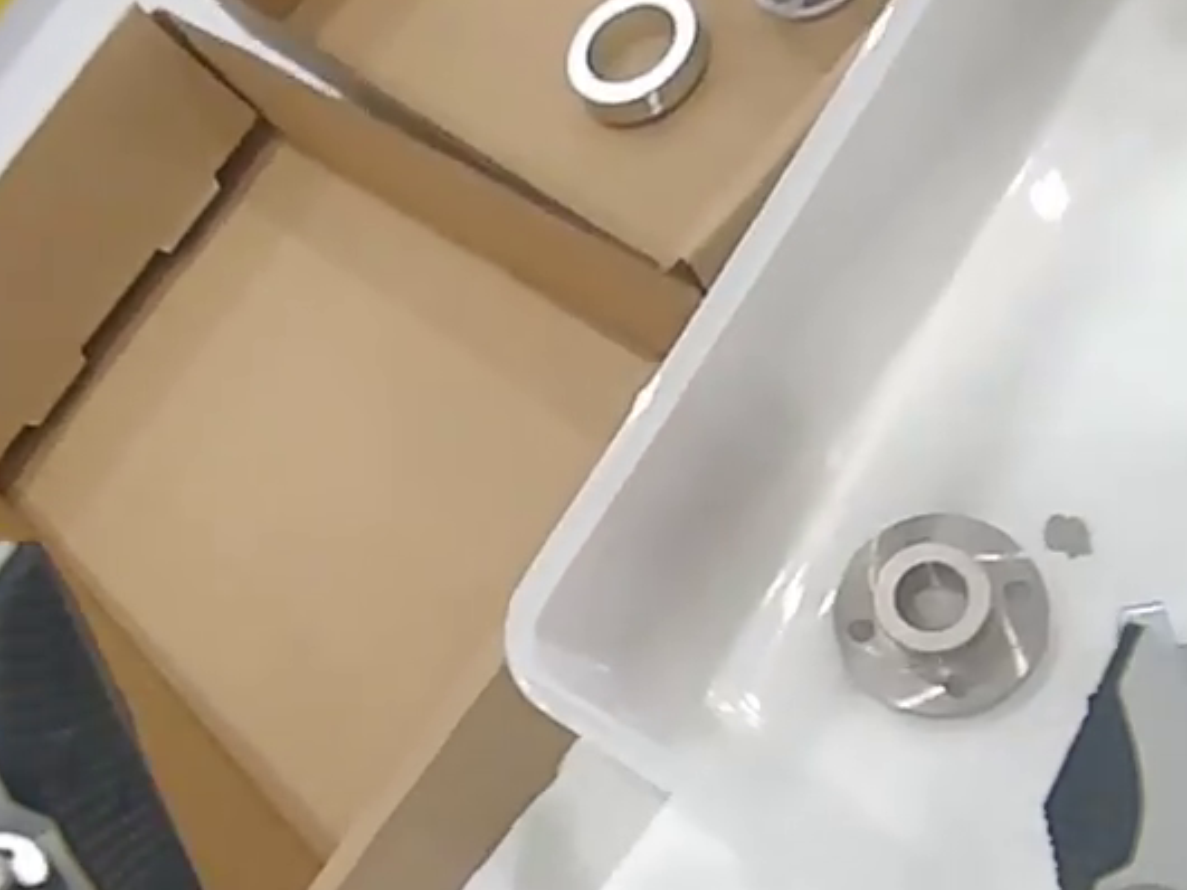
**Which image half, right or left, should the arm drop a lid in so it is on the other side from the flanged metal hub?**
Left

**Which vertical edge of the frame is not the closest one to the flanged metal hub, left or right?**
Left

